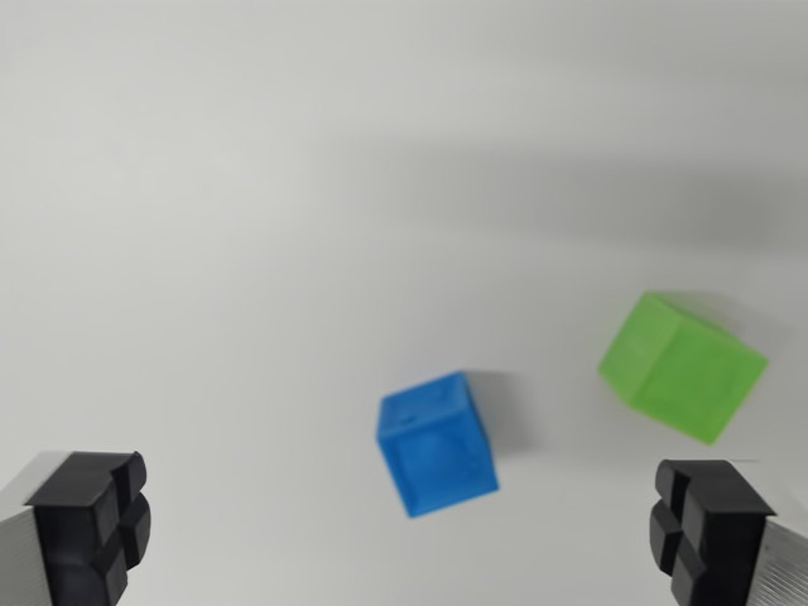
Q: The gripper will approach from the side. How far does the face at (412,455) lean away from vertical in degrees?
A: 86 deg.
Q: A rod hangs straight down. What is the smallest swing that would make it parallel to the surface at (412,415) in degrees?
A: 1 deg.
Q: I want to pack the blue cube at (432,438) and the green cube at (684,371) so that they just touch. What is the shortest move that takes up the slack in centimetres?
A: 7.5cm.
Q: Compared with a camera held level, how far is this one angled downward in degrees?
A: 76 deg.
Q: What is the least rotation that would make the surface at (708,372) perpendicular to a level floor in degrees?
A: 89 deg.
